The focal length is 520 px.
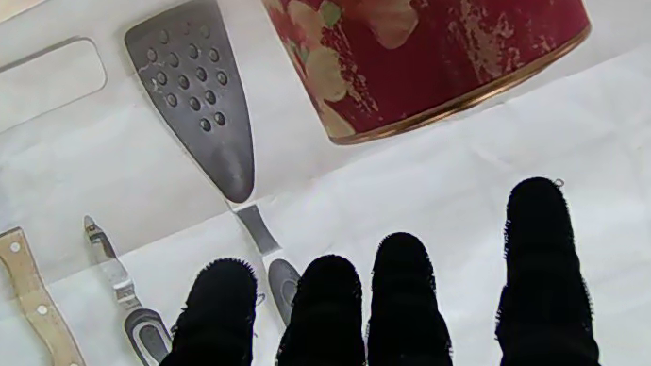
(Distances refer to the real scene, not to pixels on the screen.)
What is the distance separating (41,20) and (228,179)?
190 mm

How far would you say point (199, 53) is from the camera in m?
0.407

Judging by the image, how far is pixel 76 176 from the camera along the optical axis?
43.5 centimetres

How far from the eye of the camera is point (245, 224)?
16.80 inches

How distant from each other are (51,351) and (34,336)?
0.020m

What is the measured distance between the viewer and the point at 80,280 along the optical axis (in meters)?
0.460

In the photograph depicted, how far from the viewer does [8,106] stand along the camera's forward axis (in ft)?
1.419

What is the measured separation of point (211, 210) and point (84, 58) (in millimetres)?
155

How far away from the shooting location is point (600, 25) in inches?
15.12

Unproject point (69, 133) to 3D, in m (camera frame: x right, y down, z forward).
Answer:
(-0.201, -0.041, 0.429)

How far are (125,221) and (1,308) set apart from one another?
14.7 centimetres

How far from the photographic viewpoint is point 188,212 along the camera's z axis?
0.430m

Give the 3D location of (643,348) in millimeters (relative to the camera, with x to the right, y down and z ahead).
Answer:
(262, 136, 409)

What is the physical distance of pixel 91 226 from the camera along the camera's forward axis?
0.444 meters

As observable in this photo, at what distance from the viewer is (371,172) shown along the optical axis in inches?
16.33

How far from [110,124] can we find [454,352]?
33.3 centimetres

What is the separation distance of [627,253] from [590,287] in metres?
0.041

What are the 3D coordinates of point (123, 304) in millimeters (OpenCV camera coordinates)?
(-166, 99, 456)
